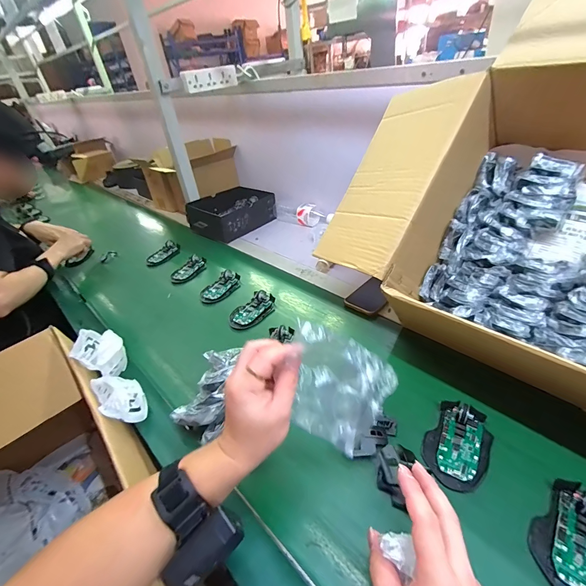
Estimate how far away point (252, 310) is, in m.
0.68
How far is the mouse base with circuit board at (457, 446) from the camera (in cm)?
41.3
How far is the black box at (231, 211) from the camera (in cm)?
107.4
